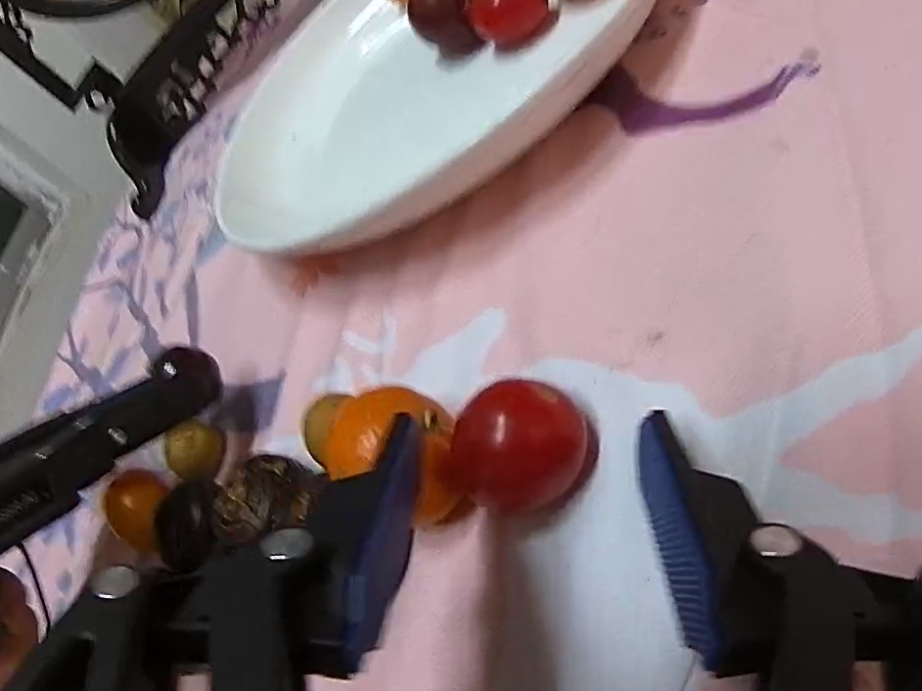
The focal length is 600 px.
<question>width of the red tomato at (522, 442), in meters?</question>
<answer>0.030 m</answer>
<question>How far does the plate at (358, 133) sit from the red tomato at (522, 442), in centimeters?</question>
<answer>Best guess: 20.6 cm.</answer>
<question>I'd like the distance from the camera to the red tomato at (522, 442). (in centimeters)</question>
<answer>It's 12.3 cm away.</answer>
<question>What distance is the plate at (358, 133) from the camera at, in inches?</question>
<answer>Somewhere near 11.0 in.</answer>
